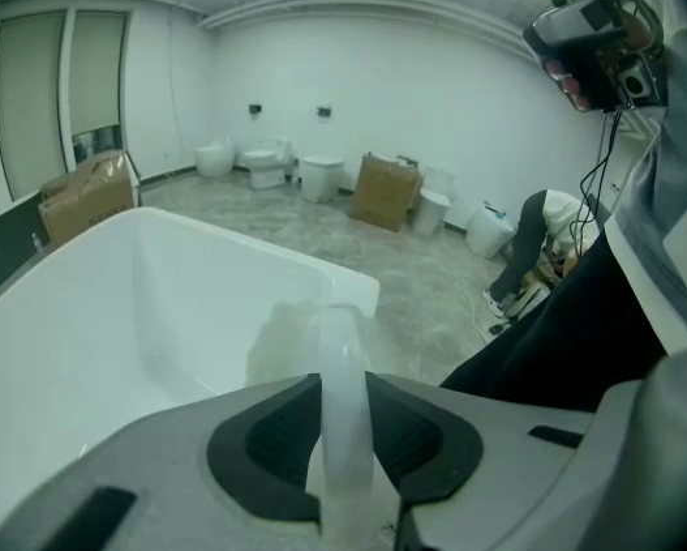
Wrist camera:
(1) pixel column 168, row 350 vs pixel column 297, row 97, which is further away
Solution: Pixel column 297, row 97
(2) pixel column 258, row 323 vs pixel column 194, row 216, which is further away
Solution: Pixel column 194, row 216
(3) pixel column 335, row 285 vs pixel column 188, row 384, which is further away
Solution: Pixel column 188, row 384
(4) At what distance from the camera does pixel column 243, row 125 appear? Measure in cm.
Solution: 243.9 cm
